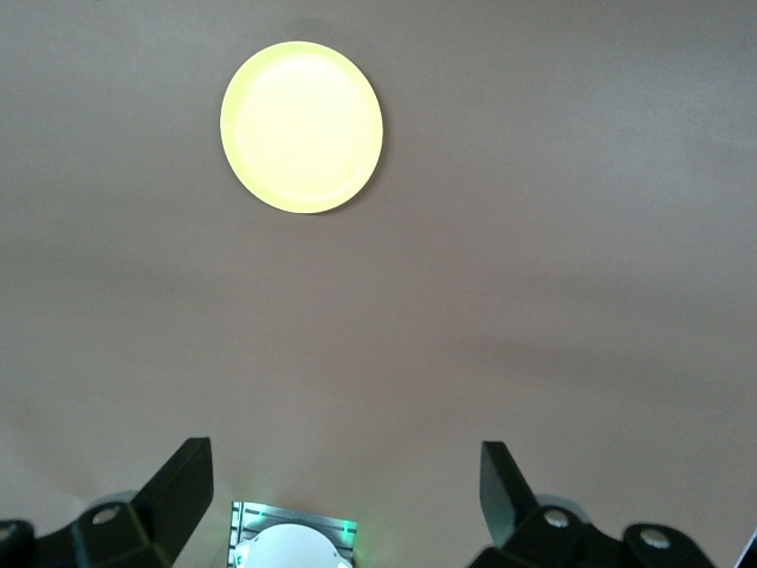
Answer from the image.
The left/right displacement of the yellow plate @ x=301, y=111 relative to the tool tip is 7.7 cm to the left.
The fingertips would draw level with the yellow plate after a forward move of 38.6 cm.
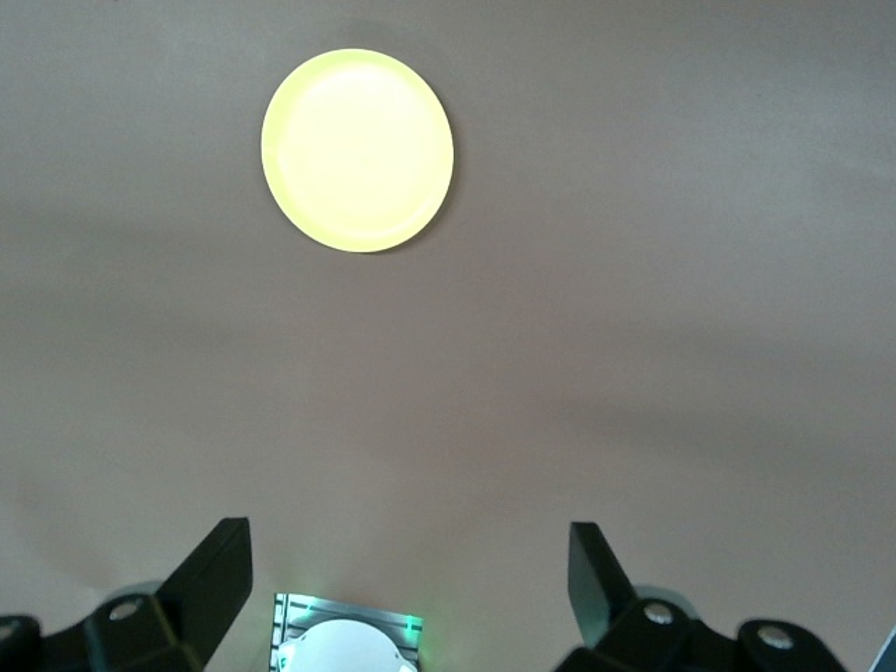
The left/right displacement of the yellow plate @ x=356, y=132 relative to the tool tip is 7.8 cm to the left.
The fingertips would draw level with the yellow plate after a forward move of 38.6 cm.
